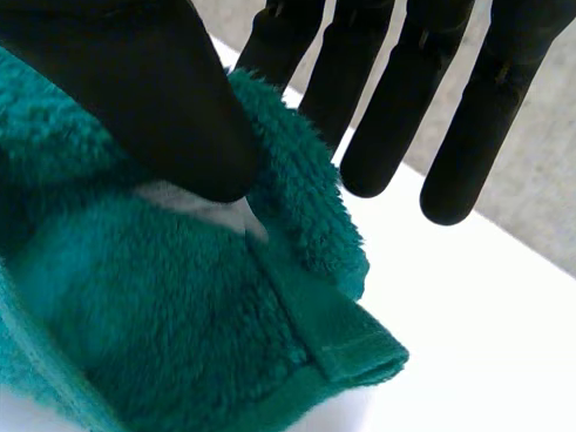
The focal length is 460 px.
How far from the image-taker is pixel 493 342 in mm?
411

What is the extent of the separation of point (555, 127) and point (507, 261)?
0.538ft

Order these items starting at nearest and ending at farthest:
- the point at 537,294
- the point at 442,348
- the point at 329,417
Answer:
the point at 329,417, the point at 442,348, the point at 537,294

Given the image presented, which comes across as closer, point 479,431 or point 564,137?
point 479,431

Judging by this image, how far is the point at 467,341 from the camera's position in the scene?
402 mm

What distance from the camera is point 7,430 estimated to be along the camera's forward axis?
0.834ft

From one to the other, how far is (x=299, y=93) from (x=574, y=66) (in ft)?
1.137

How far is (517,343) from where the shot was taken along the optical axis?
16.50 inches

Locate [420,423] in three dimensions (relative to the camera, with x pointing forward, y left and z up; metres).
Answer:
(0.337, -0.097, -0.152)

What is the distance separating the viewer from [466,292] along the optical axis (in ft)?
1.451

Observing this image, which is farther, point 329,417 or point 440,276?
point 440,276

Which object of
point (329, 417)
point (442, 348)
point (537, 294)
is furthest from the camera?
point (537, 294)

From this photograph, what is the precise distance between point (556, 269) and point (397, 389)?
311 millimetres

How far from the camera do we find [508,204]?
1.843 ft

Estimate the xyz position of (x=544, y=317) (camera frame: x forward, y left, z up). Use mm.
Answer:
(456, -259, -102)

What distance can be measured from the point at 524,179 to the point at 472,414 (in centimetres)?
31.1

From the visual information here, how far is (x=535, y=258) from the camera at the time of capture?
0.542 m

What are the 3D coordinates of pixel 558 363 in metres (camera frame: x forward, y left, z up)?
(0.416, -0.249, -0.136)

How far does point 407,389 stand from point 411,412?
18 mm

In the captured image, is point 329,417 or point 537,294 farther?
point 537,294

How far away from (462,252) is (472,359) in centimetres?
12.9

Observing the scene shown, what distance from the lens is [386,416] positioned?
1.090 feet

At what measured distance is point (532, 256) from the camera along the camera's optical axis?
0.545 meters
